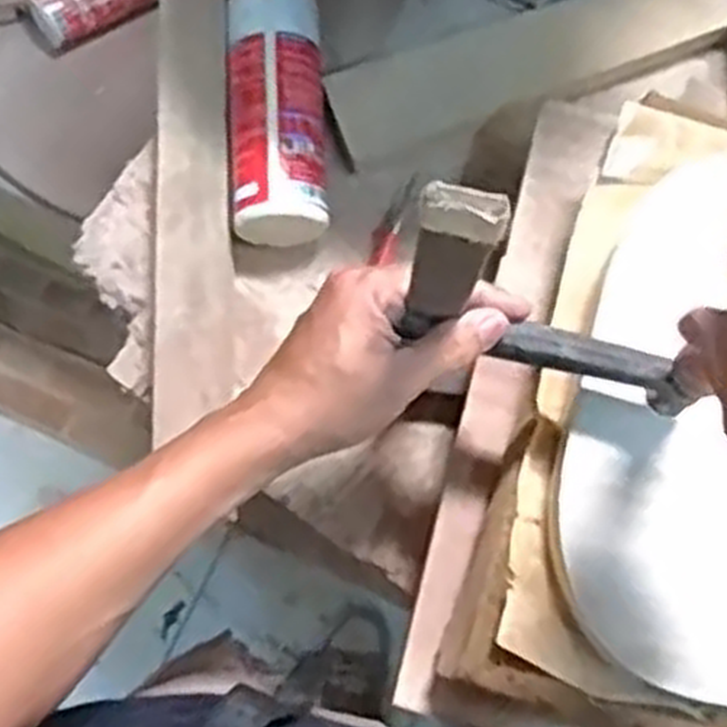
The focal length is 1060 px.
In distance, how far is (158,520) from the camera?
0.484 m

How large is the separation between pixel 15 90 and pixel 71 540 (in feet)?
2.907

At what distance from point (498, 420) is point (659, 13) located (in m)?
0.346

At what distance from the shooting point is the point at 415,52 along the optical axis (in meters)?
0.779

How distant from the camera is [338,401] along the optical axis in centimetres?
51.0

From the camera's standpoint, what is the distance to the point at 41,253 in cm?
152.6

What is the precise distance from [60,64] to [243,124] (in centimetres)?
58.5

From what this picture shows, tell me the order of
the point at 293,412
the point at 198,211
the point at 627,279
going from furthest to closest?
the point at 198,211
the point at 627,279
the point at 293,412

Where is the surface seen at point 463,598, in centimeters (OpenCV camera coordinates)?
(5.7, 13.3, 60.7)

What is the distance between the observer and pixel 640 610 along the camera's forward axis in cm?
56.4

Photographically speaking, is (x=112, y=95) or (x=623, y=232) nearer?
(x=623, y=232)

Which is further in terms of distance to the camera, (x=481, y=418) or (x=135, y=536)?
(x=481, y=418)

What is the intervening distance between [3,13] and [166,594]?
73.5cm

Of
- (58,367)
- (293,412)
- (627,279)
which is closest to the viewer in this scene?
(293,412)

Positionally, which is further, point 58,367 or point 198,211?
point 58,367

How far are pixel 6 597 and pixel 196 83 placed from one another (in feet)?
1.404

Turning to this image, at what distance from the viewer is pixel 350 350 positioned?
506 millimetres

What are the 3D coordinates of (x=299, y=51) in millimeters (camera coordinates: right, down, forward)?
(-45, -220, 746)

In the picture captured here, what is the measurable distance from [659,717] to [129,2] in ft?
3.211

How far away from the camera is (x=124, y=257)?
2.542 ft

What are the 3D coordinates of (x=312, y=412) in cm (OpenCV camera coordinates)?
(-2.4, 2.3, 51.1)

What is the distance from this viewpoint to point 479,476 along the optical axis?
2.102 feet

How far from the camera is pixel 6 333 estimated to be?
5.006 ft
